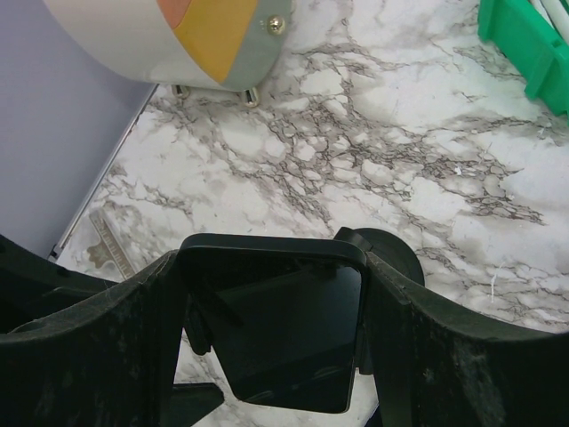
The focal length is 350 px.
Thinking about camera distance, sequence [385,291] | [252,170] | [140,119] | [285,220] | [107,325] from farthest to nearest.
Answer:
[140,119] → [252,170] → [285,220] → [385,291] → [107,325]

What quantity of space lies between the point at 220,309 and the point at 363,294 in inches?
2.32

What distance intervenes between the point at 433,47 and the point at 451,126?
107mm

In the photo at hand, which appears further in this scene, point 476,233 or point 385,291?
point 476,233

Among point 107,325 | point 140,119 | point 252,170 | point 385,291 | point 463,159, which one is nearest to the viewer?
point 107,325

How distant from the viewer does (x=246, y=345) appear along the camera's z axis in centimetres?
15.9

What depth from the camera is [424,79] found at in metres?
0.402

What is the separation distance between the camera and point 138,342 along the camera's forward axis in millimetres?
95

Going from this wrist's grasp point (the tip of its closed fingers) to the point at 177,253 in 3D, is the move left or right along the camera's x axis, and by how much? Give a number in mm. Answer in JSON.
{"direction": "left", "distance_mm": 34}

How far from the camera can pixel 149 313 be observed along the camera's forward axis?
10.3 centimetres

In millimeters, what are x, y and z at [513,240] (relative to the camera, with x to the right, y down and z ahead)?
(215, 23, 327)

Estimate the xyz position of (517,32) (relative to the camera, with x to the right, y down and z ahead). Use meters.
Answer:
(0.223, -0.177, 0.332)

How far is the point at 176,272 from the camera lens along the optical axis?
0.420ft

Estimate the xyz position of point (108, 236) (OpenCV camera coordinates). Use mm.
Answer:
(-257, 29, 496)

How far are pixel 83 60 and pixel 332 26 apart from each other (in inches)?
14.24

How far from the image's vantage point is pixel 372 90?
1.382ft

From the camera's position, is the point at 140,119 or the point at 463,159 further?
the point at 140,119

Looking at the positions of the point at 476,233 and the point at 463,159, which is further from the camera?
the point at 463,159

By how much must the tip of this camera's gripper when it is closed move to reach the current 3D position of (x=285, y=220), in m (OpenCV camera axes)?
(0.004, -0.015, 0.266)

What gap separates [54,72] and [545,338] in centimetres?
60.4

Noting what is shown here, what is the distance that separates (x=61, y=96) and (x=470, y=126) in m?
0.544

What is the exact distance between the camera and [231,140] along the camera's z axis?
47.5 cm

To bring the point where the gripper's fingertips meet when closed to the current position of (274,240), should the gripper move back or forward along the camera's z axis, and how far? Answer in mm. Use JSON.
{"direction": "back", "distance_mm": 27}

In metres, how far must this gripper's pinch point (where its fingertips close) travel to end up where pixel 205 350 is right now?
0.057

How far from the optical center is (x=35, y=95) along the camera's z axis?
1.550 ft

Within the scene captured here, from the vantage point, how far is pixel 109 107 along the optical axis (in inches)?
22.11

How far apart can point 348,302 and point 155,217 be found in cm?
41.2
